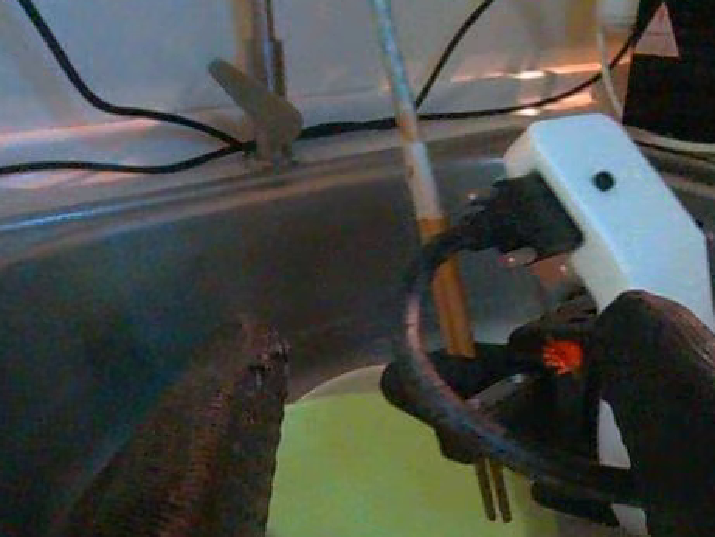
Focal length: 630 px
camera-nearest of point (208, 385) and point (359, 129)	point (208, 385)
point (224, 466) depth (from camera)	71 mm
sensor-to-point (625, 95) distance	539 mm
larger camera distance point (199, 360) or point (84, 200)	point (84, 200)
point (59, 295) depth (from camera)	368 mm
distance from point (84, 200) to point (199, 360)	376 mm
